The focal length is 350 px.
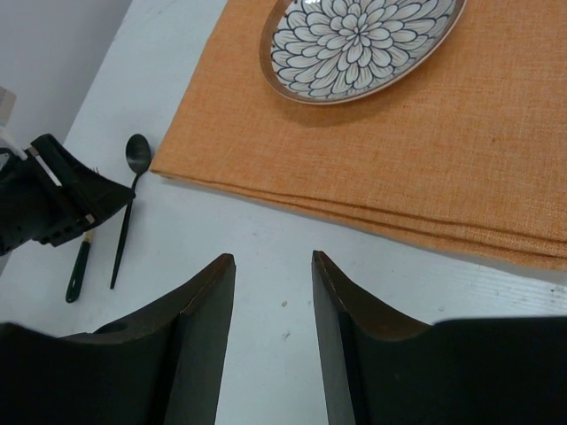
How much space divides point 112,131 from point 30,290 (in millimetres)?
269

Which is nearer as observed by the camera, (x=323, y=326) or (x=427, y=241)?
(x=323, y=326)

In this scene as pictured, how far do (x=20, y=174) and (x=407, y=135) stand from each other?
349 mm

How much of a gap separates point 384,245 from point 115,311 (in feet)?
1.05

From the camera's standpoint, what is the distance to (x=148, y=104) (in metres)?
0.53

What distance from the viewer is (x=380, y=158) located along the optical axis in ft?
0.97

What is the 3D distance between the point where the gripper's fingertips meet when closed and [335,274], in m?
0.04

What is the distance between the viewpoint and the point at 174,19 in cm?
57.9

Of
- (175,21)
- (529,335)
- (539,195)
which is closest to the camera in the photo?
(529,335)

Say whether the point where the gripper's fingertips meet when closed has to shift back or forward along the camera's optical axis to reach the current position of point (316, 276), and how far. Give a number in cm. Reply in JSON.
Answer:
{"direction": "back", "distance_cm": 2.4}

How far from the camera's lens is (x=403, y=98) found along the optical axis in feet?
1.01

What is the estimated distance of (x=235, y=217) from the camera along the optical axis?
373 mm

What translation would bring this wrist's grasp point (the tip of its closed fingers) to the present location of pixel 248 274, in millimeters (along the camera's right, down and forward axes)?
(-30, 38, 192)

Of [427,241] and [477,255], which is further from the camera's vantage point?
[427,241]

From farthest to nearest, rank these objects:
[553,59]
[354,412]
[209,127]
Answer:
[209,127] → [553,59] → [354,412]

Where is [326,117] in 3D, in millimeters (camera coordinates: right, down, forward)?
(41, -96, 345)

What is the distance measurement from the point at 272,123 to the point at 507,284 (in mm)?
263

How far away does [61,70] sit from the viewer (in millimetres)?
665

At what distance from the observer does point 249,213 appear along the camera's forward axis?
36.5 cm

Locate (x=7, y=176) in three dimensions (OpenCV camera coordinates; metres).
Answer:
(-0.254, -0.035, 0.316)

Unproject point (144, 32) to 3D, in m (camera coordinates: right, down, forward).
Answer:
(-0.249, -0.324, 0.614)

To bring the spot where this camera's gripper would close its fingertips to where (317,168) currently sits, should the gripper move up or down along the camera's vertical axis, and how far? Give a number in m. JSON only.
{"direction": "up", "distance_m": 0.062}

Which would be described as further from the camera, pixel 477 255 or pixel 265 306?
pixel 265 306

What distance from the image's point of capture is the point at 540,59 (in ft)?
0.87

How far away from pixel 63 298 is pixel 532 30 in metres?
0.59

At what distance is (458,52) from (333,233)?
0.622ft

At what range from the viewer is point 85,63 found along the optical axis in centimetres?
69.7
